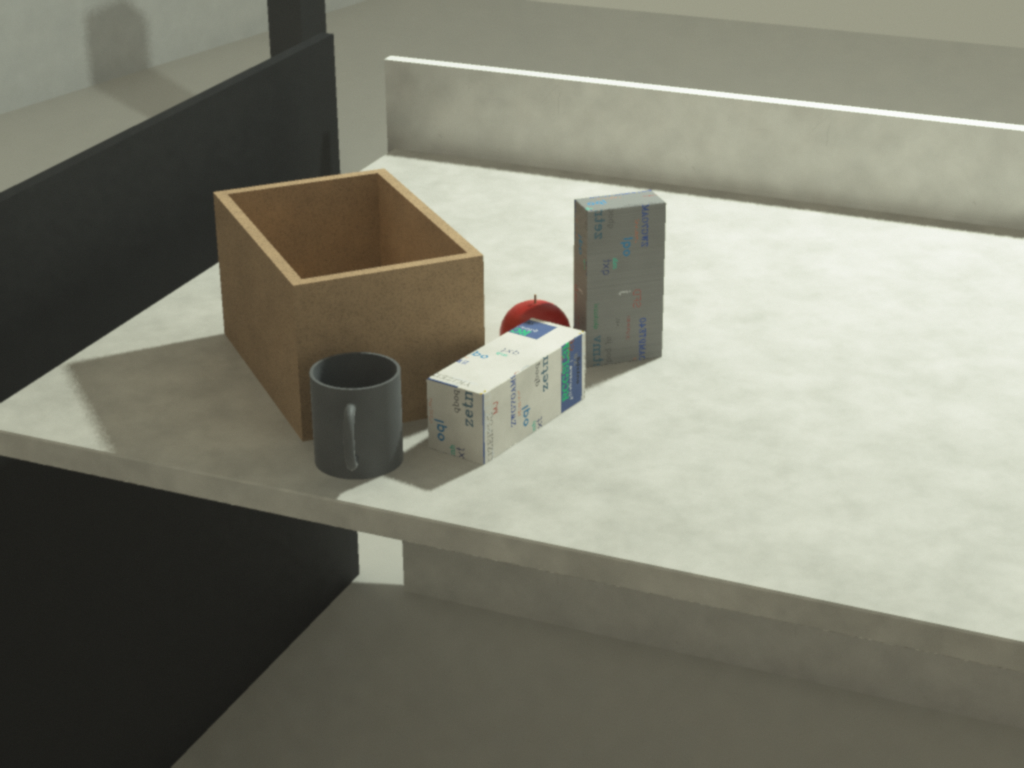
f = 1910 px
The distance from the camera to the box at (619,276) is 2.05 m.
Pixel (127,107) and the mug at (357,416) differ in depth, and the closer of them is the mug at (357,416).
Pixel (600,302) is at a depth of 2.06 m.
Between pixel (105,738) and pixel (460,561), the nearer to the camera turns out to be pixel (105,738).
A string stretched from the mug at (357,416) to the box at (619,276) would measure 0.38 m.
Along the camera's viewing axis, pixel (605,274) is 2.05 m out.
